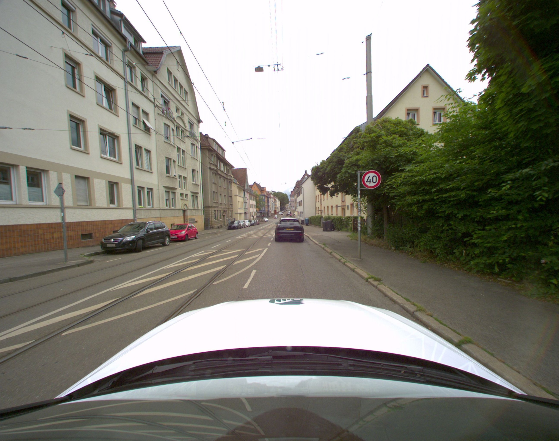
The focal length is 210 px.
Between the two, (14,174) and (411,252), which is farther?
(14,174)

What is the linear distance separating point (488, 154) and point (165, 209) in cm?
2269

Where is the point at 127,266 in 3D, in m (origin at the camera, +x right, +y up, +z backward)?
(-5.61, -1.68, -7.54)

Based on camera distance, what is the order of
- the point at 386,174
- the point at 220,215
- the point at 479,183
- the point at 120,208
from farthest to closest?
the point at 220,215, the point at 120,208, the point at 386,174, the point at 479,183

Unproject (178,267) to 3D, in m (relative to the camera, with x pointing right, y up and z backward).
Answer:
(-3.53, -1.62, -7.05)

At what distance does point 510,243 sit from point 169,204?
23.9 metres

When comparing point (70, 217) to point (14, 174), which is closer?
point (14, 174)

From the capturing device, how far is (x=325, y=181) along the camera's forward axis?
11.5 meters

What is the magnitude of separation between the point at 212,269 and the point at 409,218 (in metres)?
6.71

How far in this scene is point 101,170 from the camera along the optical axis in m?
13.5

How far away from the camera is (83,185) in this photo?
12.4m

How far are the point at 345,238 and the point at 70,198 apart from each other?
15.9 meters

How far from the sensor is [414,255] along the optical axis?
6946mm

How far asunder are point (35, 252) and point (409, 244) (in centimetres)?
1622

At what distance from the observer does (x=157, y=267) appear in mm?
7240

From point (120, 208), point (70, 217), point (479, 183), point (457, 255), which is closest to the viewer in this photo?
point (479, 183)

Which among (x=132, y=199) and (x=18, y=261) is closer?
(x=18, y=261)

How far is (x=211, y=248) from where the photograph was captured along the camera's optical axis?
1131cm

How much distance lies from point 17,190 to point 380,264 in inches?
604

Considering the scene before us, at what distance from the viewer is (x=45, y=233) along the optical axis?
1020cm

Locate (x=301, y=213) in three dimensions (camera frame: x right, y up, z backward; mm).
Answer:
(4768, 1530, -54161)

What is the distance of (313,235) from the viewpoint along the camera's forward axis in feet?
53.4

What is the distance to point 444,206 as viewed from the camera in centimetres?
513
